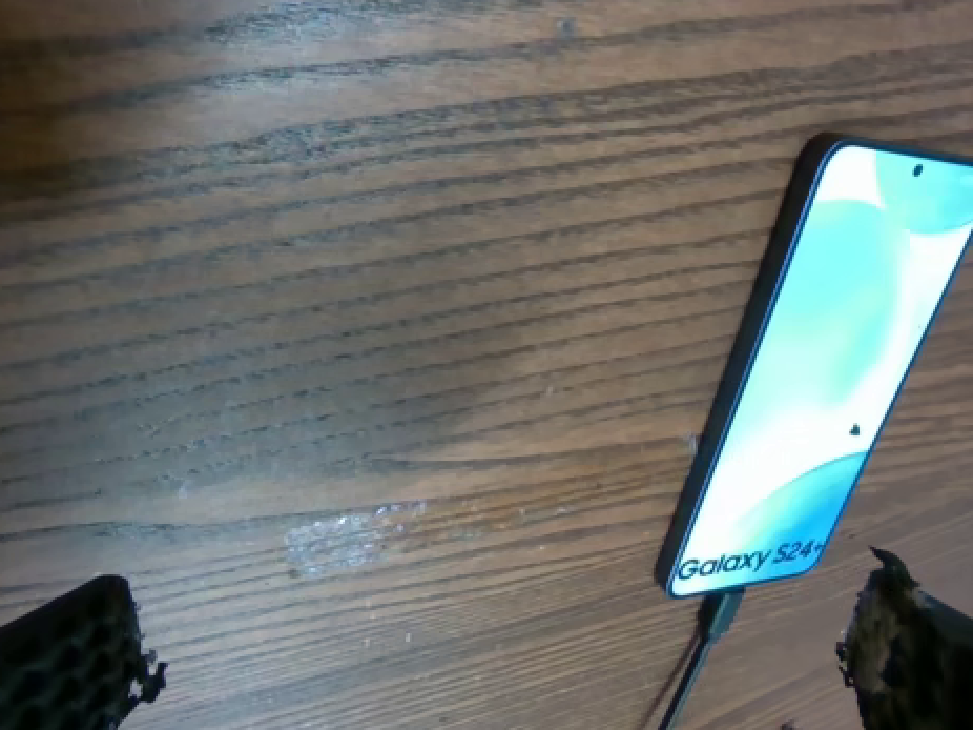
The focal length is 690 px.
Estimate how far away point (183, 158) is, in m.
0.13
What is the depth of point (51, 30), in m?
0.11
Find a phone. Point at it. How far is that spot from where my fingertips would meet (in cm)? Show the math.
Where the fingertips would meet: pixel (467, 616), depth ≈ 9.5 cm
Phone: pixel (885, 203), depth ≈ 19.0 cm
Ahead = object depth − fingertip depth = 19.0 − 9.5 = 9.5 cm
Right of the fingertips ≈ 11.6 cm
Down from the fingertips ≈ -8.2 cm
Straight-line distance = √(ahead² + right² + down²) = √(9.5² + 11.6² + (-8.2)²) = 17.1 cm
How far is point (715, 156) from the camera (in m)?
0.17
